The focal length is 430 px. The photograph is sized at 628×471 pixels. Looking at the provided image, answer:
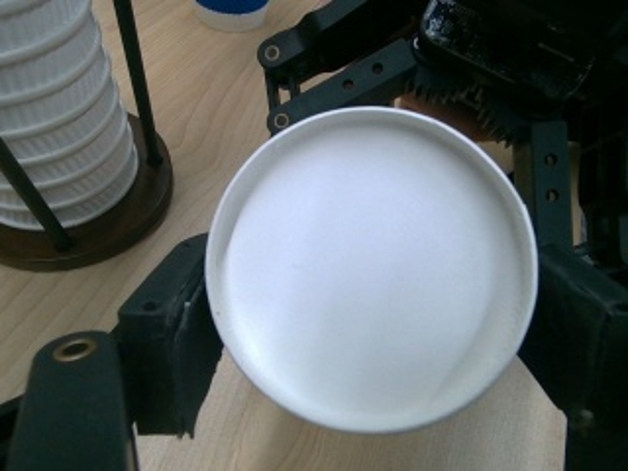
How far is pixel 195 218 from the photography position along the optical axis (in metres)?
0.235

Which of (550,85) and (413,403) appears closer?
(413,403)

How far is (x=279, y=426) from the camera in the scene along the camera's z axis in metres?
0.183

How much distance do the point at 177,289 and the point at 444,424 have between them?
0.163m

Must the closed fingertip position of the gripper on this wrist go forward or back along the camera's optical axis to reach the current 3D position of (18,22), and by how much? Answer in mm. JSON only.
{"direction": "forward", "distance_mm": 19}

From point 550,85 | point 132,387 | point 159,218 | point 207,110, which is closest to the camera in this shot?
point 132,387

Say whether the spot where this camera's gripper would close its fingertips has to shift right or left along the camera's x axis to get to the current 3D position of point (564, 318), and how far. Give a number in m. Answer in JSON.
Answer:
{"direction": "right", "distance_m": 0.034}

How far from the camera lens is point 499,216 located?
0.241ft

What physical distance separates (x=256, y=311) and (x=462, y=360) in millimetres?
36

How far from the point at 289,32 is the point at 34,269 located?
0.165 m

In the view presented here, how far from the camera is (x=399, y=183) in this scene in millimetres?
75

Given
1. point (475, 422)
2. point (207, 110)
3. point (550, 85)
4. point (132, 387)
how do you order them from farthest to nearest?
point (207, 110) > point (475, 422) > point (550, 85) > point (132, 387)

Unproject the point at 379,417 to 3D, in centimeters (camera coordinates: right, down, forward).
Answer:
(1.1, 3.0, 7.1)

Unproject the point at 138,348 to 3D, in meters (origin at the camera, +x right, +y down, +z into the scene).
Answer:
(-0.028, 0.018, 0.069)

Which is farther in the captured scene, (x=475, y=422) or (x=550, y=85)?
(x=475, y=422)

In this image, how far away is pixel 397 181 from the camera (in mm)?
75

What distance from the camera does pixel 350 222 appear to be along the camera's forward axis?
0.075 meters

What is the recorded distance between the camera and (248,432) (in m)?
0.180

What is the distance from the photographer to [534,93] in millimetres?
117

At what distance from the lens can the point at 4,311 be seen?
19.3 cm

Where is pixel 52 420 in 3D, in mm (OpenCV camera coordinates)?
(-32, 23, 52)

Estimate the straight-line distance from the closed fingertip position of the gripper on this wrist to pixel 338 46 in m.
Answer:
0.070

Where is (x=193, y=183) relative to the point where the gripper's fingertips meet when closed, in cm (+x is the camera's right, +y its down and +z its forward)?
(-8.1, -3.8, 13.4)

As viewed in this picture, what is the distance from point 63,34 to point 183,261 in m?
0.112

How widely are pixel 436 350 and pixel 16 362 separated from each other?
188mm

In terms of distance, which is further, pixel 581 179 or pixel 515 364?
pixel 515 364

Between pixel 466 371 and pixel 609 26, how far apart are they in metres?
0.092
